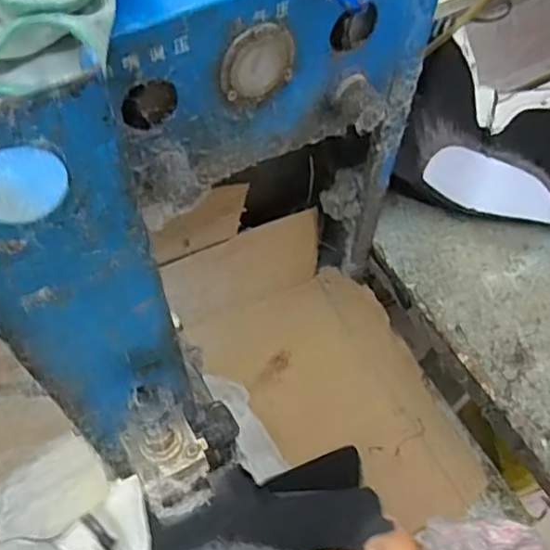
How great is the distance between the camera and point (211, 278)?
0.724 m

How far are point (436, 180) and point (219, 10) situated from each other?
0.392 meters

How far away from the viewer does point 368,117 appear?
48.4cm

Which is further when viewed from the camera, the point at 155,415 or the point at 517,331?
the point at 517,331

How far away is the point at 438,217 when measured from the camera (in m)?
0.771

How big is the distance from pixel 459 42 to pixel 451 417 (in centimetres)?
43.6

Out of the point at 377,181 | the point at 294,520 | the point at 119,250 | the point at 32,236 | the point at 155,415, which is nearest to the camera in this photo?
the point at 32,236

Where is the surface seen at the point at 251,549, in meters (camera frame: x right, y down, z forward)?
(-0.018, 0.212, 0.433)

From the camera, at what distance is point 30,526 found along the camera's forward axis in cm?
62.4

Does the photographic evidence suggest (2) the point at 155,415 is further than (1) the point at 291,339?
No

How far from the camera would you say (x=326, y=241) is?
78.2 centimetres

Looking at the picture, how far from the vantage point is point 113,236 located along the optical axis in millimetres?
191

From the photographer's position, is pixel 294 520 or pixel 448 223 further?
pixel 448 223

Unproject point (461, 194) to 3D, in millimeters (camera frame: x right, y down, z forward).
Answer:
(225, -94, 728)

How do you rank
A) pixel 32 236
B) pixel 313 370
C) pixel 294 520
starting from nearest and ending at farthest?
pixel 32 236 → pixel 294 520 → pixel 313 370

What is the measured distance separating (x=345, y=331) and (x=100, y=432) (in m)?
0.507

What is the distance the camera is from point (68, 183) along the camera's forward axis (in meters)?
0.168

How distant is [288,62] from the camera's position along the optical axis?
448 millimetres

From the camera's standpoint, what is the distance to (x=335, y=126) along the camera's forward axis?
52.5 centimetres

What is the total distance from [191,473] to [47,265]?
15.9 centimetres

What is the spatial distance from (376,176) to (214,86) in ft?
0.811

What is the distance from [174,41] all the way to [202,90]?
0.142ft

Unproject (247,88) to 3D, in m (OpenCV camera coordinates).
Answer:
(-0.020, -0.130, 0.443)
